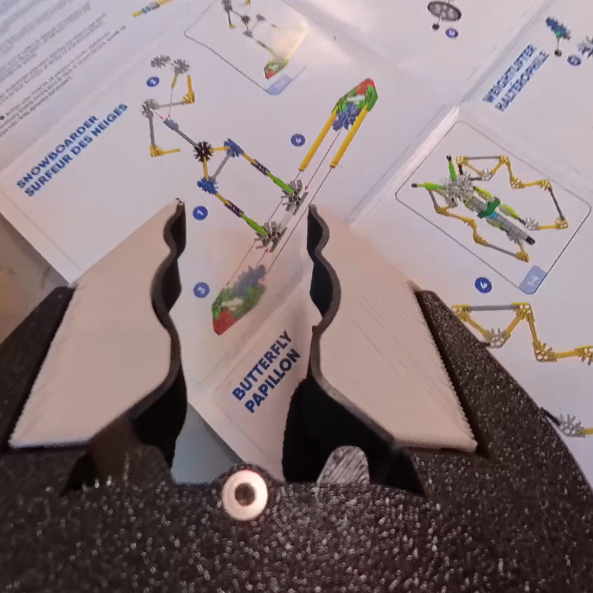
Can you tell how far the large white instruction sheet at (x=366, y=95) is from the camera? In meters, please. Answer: 0.192 meters
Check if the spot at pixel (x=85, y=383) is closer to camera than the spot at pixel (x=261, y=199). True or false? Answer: True
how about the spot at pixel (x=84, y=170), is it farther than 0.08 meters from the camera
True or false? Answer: True
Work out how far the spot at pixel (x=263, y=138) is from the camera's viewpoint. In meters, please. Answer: 0.183 meters
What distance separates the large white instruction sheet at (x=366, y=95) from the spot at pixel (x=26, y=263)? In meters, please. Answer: 0.183 meters
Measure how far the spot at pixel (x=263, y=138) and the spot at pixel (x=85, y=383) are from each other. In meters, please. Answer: 0.149 meters
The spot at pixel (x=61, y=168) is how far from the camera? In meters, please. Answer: 0.171 meters
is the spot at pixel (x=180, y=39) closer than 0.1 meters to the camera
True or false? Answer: False
